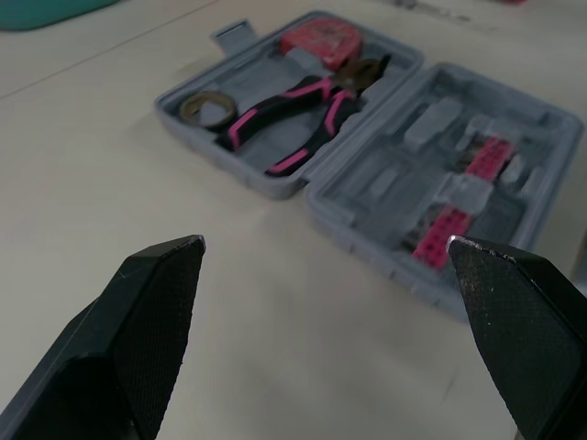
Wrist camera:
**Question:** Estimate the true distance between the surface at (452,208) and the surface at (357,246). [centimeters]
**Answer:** The distance is about 6.4 centimeters.

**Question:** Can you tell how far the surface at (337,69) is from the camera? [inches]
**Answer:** Roughly 11.6 inches from the viewpoint.

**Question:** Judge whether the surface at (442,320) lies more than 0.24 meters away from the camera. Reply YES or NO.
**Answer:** NO

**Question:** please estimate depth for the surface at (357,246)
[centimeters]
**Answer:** Maybe 18.9 centimeters.

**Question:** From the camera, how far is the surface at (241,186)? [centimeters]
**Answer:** About 22.2 centimeters from the camera.

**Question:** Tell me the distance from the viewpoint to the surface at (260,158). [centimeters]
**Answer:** Estimated at 23.1 centimeters.

